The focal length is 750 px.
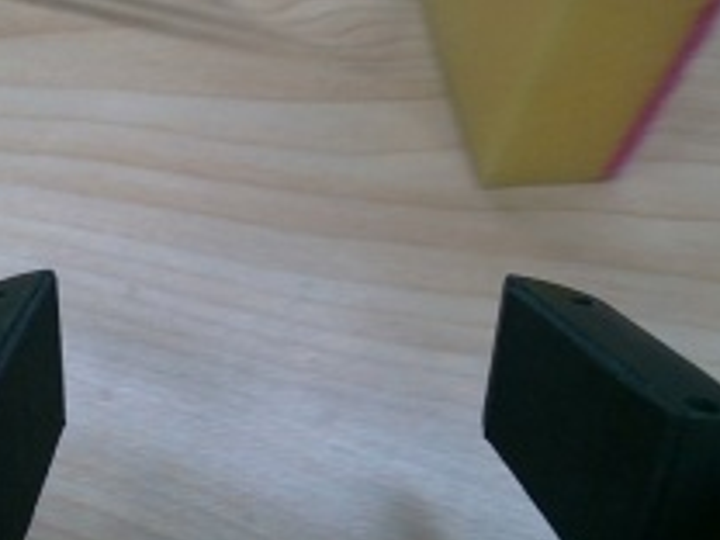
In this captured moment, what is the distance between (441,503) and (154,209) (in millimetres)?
78

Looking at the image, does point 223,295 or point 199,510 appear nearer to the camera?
point 199,510

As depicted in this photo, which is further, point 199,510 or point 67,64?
point 67,64

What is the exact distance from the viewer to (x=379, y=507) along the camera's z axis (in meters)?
0.121

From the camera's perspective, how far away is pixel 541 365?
9.6 centimetres

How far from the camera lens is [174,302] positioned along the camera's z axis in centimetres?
13.7

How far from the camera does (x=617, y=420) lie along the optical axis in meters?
0.083

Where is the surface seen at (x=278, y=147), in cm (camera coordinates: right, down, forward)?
(-1.8, -2.6, 16.3)

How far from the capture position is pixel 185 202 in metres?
0.151

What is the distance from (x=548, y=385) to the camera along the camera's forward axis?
9.4 cm

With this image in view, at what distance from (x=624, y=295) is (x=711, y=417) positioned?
0.080m

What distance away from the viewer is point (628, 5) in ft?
0.438

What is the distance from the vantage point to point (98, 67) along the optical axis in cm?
17.0

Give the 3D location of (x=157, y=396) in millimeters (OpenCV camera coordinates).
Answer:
(-35, 22, 126)

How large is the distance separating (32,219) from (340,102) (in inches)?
2.88

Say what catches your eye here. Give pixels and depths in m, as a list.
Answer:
- sponge (586, 25): 0.136 m

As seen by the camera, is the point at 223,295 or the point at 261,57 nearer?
the point at 223,295

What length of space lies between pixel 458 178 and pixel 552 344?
7.6 cm
